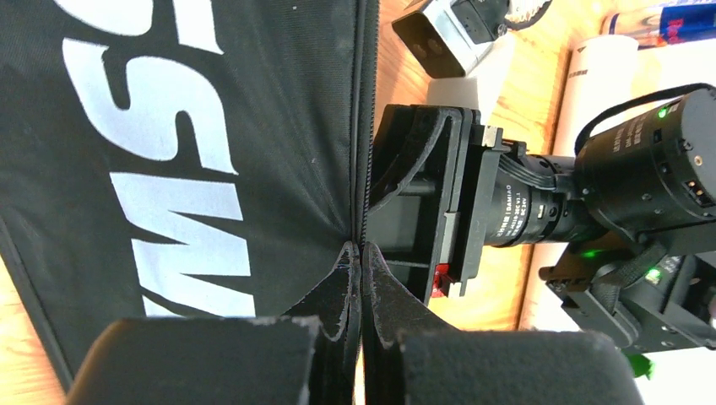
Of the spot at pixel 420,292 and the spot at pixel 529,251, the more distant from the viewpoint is the spot at pixel 529,251.
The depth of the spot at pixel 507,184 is 19 cm.
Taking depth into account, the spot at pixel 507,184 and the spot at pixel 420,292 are 7 cm apart.
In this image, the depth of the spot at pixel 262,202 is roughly 19 cm.
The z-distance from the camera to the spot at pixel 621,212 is 18 cm.
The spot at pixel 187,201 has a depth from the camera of 18 cm.
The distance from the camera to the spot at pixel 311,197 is 18 cm.
